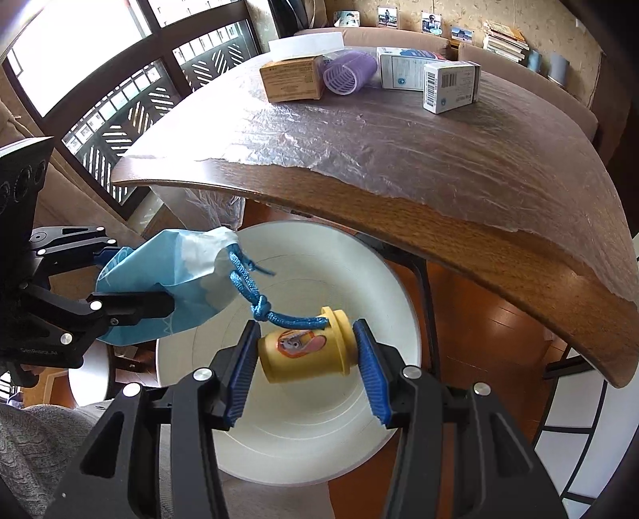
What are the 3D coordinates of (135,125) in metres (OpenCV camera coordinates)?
(-0.878, -0.737, 0.864)

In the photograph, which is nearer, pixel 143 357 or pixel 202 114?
pixel 202 114

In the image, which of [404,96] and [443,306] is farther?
[443,306]

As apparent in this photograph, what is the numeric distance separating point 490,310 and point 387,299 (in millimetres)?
928

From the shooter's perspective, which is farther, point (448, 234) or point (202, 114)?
point (202, 114)

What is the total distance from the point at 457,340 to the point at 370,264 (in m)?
0.833

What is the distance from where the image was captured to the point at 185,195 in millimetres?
444

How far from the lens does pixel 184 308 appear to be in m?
0.134

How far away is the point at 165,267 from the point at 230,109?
23.5cm

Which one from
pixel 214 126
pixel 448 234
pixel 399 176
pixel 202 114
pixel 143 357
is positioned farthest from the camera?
pixel 143 357

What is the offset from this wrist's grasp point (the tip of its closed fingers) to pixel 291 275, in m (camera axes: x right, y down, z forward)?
(-0.023, -0.028, 0.205)

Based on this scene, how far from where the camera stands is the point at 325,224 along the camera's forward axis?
0.269 m

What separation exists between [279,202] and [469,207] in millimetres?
126

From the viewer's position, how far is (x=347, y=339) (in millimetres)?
105

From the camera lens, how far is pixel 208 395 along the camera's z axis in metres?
0.069

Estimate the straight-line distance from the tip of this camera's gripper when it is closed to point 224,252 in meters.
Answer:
0.063

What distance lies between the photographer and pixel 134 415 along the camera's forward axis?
0.161ft

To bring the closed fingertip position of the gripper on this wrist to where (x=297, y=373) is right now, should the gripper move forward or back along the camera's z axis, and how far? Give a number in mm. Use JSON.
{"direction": "back", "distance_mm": 25}

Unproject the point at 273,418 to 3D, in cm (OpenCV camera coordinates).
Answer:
(-5.0, 21.7, 30.9)

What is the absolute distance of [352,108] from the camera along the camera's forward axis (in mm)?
198

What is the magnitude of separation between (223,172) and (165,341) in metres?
0.199

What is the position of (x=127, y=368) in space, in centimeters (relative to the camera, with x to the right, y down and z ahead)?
(-91.0, 50.0, 92.1)

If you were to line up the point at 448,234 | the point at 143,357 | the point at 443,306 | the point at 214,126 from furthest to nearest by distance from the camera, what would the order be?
the point at 143,357 > the point at 443,306 > the point at 214,126 > the point at 448,234

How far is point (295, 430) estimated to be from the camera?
283 mm

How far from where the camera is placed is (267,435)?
0.256m

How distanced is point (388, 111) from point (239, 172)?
5.90 inches

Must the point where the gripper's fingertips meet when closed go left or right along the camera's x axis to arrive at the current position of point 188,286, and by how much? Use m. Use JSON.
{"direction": "left", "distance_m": 0.065}
